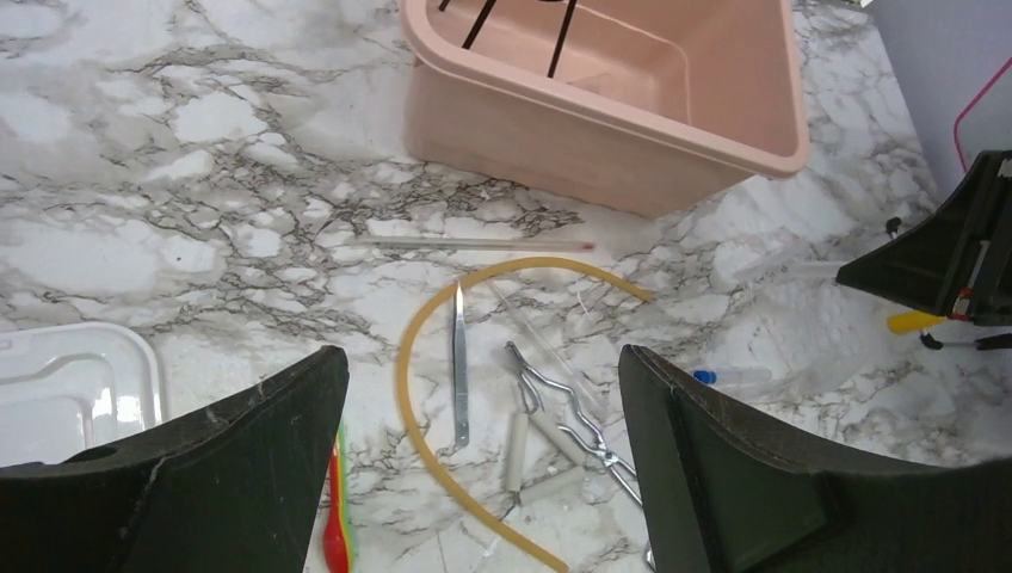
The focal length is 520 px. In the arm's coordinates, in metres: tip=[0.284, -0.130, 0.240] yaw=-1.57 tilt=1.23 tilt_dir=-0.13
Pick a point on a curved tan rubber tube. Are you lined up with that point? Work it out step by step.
Curved tan rubber tube: at (538, 262)
Going straight down, the gripper lands at: (381, 425)
Error right in the image ≈ 0.114 m
Error up in the image ≈ 0.133 m
Image right, in the arm's axes = (cos(yaw), sin(yaw)) = (cos(-1.57), sin(-1.57)) = (0.001, -1.000)
Image up, in the arm's axes = (-sin(yaw), cos(yaw)) = (1.000, 0.001)
Move = error right × image right + error up × image up = 0.114 × (0.001, -1.000) + 0.133 × (1.000, 0.001) = (0.133, -0.114) m
New position = tip + move = (0.284, -0.130) + (0.133, -0.114) = (0.417, -0.244) m
Distance to move = √(0.133² + (-0.114)²) = 0.175 m
Lined up (within 0.02 m)? 0.175 ≥ 0.02, so no
